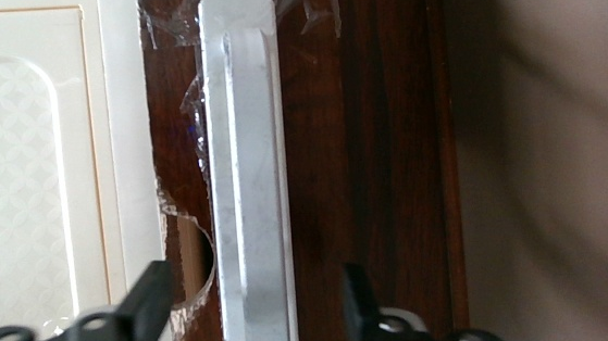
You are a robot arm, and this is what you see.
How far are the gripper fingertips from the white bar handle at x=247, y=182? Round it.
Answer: 4 centimetres
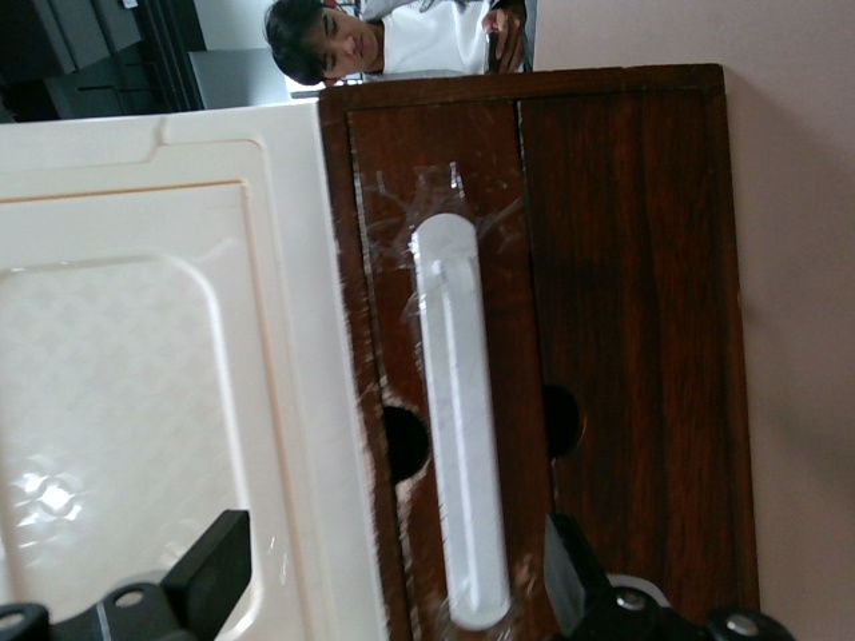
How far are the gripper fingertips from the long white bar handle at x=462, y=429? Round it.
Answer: 8 centimetres
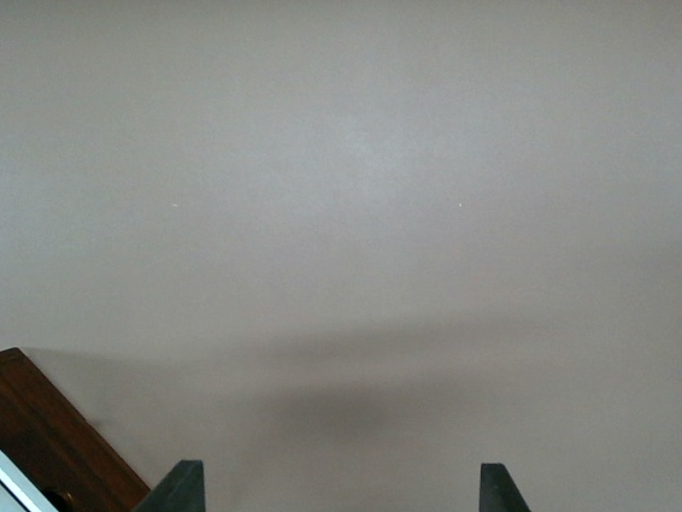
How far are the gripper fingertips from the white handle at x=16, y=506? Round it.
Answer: 43 centimetres
